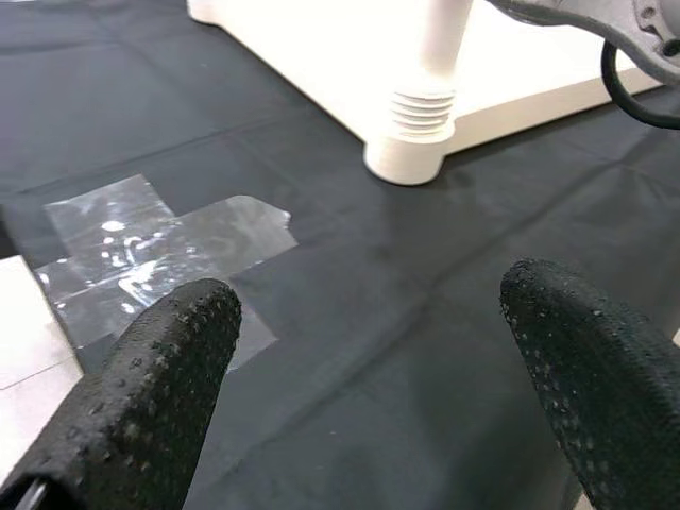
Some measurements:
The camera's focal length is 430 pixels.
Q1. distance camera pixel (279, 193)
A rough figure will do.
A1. 10 in

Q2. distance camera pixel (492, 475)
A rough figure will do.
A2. 6 in

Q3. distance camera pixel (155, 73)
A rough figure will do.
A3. 13 in

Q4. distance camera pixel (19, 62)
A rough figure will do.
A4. 13 in

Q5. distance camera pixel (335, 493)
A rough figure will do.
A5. 6 in

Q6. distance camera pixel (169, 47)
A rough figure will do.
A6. 15 in

